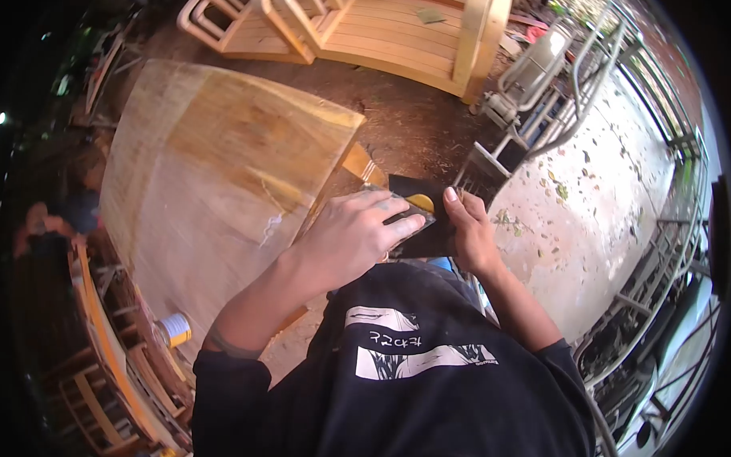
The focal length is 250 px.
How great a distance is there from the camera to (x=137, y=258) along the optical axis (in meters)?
0.68

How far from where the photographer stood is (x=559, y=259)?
0.80 metres

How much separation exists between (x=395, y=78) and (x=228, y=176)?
1053 millimetres

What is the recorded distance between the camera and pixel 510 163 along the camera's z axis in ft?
4.00

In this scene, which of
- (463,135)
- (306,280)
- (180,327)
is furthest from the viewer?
(463,135)

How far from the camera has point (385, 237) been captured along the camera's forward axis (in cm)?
21.8

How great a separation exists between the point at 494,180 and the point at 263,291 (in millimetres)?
1078

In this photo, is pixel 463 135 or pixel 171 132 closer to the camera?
pixel 171 132

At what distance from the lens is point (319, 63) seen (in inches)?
49.50

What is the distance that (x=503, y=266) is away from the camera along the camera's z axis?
0.863 feet

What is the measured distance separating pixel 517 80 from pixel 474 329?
2.812ft

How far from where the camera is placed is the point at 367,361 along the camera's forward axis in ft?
0.77

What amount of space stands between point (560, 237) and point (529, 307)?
0.81m

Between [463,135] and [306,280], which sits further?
[463,135]

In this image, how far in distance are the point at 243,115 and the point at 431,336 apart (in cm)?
66.7

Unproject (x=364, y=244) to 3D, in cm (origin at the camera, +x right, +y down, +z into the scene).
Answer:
(-0.1, 1.3, 21.4)

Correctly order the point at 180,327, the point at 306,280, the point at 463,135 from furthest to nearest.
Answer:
the point at 463,135 > the point at 180,327 > the point at 306,280

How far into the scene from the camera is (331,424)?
0.15 meters

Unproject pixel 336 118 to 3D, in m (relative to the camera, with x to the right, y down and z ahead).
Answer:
(-0.063, -0.246, 0.510)

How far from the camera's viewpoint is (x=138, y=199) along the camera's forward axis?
0.67 m

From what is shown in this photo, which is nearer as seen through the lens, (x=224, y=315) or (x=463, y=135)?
(x=224, y=315)

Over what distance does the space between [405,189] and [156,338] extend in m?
0.82

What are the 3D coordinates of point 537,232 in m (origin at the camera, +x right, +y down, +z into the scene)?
(0.699, 0.011, 0.822)
